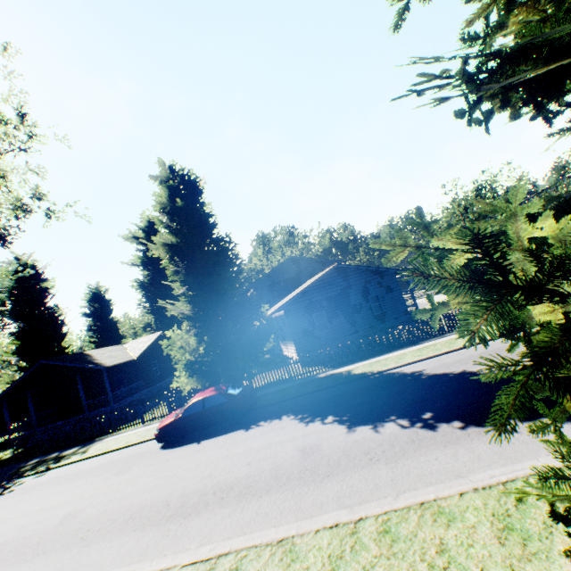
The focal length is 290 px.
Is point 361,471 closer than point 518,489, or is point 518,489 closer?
point 518,489

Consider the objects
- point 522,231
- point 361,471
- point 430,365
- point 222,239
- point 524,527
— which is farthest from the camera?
point 222,239

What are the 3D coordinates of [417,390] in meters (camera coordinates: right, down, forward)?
(4.83, 3.82, 10.40)

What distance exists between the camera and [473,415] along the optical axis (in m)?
7.63

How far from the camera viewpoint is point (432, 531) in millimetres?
4520

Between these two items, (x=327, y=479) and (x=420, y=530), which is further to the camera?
(x=327, y=479)

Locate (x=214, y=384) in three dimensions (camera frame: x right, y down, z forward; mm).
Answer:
(-4324, 6011, 17406)

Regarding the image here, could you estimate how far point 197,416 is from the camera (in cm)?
1304

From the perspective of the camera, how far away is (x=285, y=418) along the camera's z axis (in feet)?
38.5

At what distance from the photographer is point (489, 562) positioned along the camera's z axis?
381 centimetres

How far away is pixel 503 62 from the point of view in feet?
8.69

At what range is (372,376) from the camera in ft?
44.9

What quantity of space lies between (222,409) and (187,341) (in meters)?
5.70

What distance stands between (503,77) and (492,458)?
22.0 feet

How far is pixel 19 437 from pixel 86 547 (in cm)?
2703

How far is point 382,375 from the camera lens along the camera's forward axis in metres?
13.5

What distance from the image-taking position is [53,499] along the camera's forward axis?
36.1 ft

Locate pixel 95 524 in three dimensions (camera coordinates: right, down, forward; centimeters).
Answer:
(-542, 682, 816)

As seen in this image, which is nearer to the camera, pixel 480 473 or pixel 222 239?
pixel 480 473

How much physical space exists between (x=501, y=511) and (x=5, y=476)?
2401 cm

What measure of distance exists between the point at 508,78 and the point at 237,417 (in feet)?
45.3

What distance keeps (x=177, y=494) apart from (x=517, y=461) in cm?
859

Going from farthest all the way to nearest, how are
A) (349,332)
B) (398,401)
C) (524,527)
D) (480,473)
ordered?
(349,332) → (398,401) → (480,473) → (524,527)
